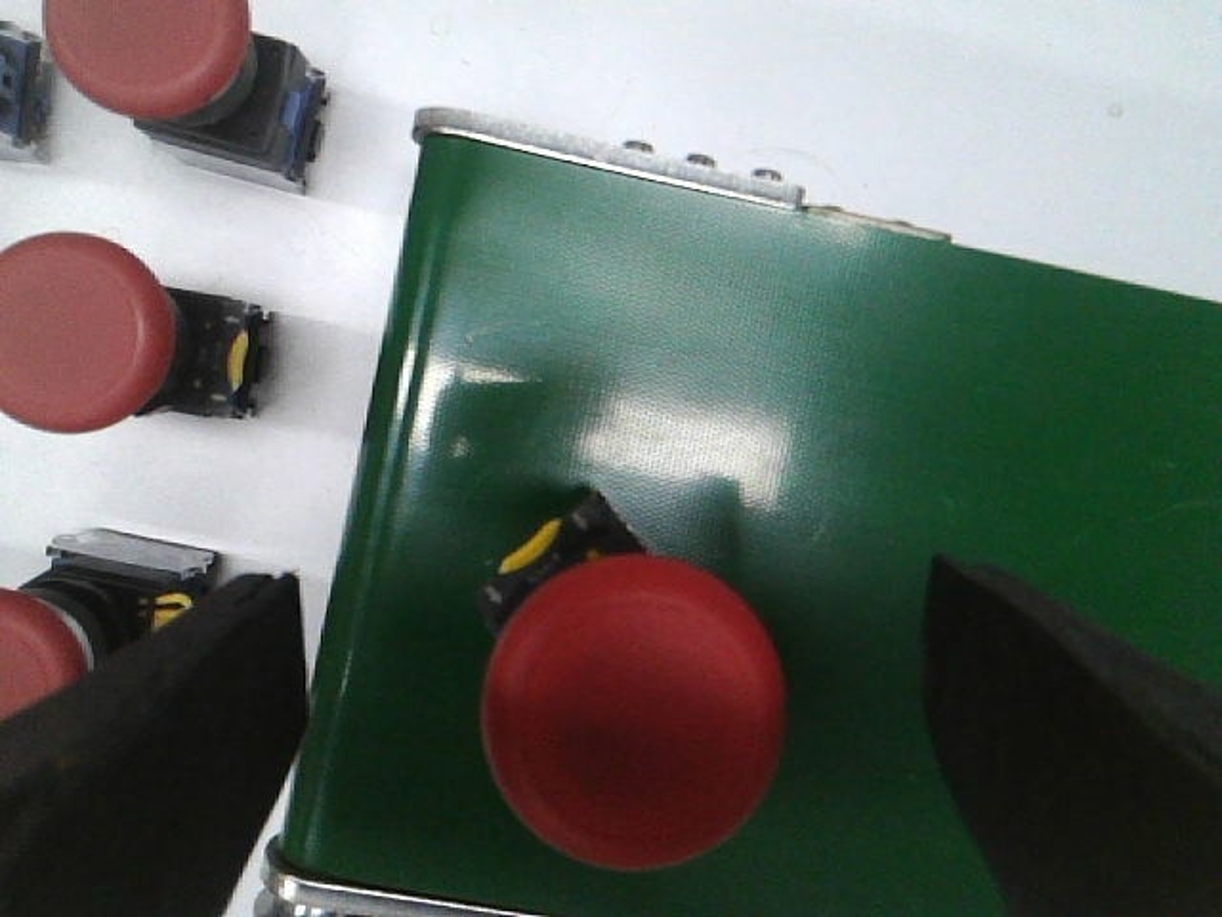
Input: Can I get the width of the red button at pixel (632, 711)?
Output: I'd say 0.039 metres.
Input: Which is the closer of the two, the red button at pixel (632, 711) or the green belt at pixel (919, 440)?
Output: That's the red button.
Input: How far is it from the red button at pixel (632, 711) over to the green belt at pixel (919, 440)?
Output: approx 0.104 metres
